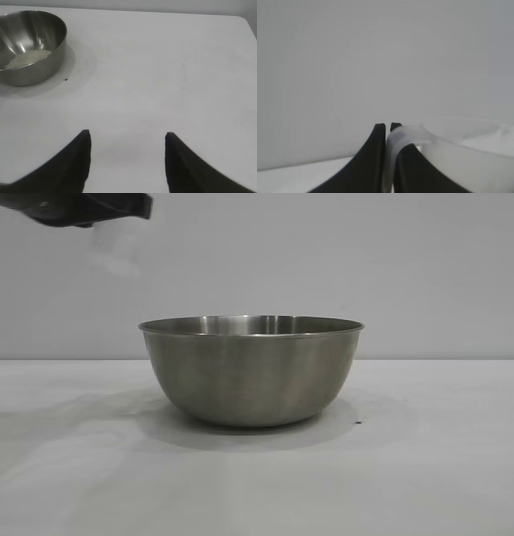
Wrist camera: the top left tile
how far apart pixel 145,45 and the desk seen at 169,72
=> 10.0 centimetres.
What's the camera's distance to the desk seen at 169,72?
=> 43.9 centimetres.
Does pixel 168,55 appear deeper in the image than pixel 54,117?
=> Yes.
When you look at this photo, can you tell me which of the two, pixel 145,45 or pixel 58,168, is positioned farther away from the camera that took it?
=> Pixel 145,45.
Distance of pixel 215,151 from the lens?
=> 33.1 centimetres.
Of pixel 41,53 and pixel 135,149, which has the smaller depth?
=> Pixel 135,149.
